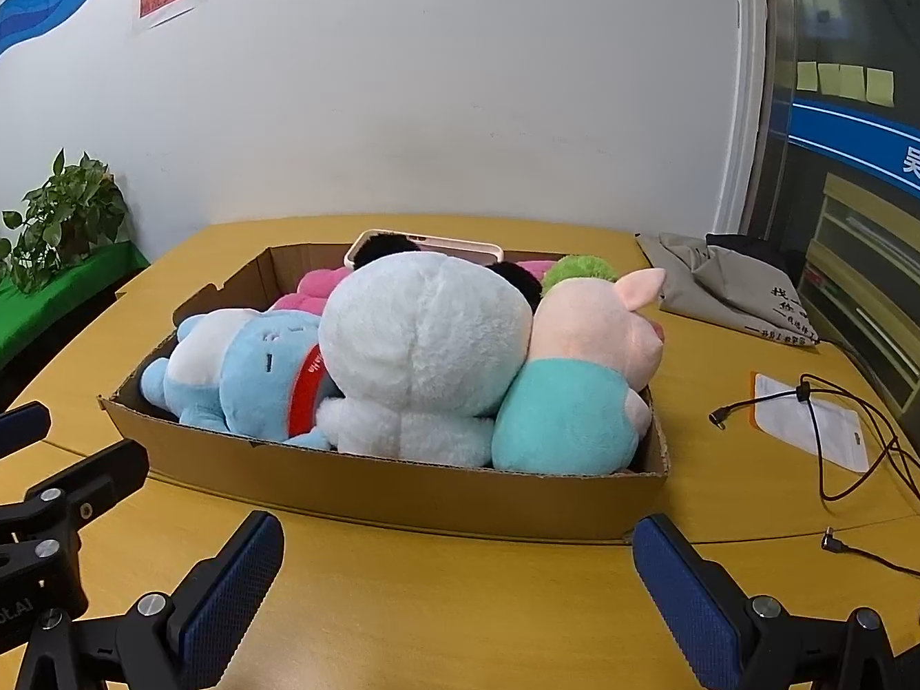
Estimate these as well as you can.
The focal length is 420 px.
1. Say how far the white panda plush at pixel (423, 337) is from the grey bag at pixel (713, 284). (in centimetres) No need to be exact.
That's roughly 55 cm.
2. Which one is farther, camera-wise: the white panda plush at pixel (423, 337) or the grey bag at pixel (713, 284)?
the grey bag
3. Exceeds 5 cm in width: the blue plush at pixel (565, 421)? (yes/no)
yes
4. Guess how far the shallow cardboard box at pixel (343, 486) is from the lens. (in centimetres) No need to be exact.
Its depth is about 28 cm.
